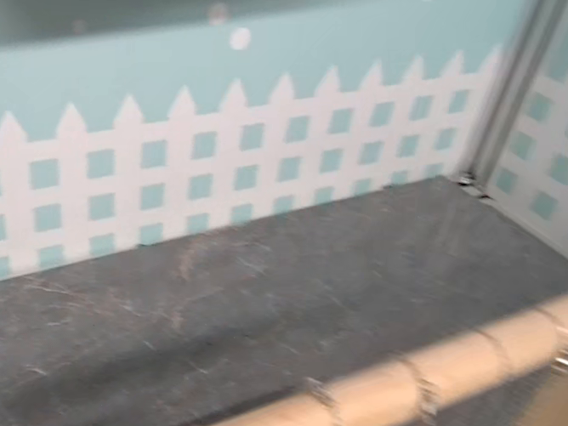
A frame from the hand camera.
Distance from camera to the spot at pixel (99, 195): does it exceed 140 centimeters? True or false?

False.

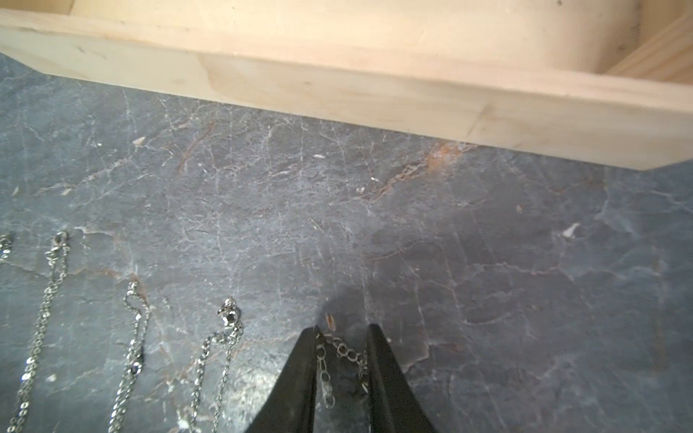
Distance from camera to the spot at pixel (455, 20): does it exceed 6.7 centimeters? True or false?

True.

